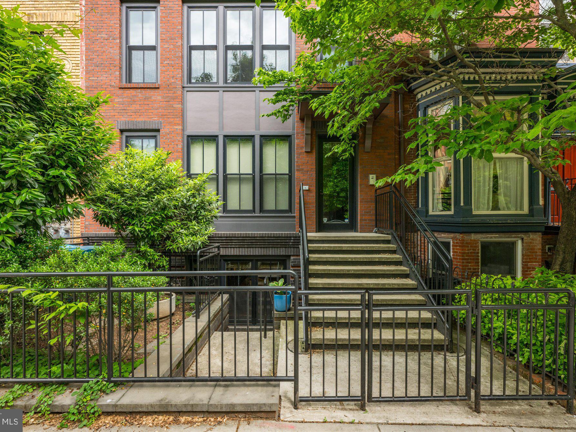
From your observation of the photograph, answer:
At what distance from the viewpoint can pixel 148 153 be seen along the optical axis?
22.9 feet

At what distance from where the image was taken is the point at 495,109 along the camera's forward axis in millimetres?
3990

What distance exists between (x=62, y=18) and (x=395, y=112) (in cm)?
967

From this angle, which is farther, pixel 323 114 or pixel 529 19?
pixel 323 114

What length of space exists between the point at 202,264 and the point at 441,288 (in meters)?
5.17

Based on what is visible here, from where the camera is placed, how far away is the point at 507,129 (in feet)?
14.1

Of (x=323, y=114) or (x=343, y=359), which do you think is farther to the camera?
(x=323, y=114)

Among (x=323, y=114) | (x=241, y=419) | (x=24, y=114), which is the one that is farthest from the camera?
(x=323, y=114)

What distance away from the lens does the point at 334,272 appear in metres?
6.10

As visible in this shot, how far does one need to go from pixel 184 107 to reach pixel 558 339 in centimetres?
918

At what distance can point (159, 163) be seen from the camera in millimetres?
6466

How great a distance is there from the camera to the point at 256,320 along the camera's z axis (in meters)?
8.46

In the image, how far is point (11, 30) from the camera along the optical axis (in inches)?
146

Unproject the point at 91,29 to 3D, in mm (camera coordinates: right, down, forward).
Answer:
(-4373, -4132, 6661)

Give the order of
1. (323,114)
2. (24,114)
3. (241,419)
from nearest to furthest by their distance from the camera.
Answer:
(241,419), (24,114), (323,114)

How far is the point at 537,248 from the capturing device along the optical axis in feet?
22.8

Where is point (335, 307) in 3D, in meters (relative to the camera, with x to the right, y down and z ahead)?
(0.53, 1.04, 3.51)

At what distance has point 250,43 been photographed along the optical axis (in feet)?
28.8

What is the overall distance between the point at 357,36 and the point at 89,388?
6156 millimetres

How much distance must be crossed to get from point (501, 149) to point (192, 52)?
828 cm

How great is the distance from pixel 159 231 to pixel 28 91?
121 inches

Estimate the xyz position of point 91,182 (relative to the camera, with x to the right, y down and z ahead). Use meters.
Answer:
(-2.95, -0.50, 4.50)

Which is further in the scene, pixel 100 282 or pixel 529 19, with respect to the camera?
pixel 529 19
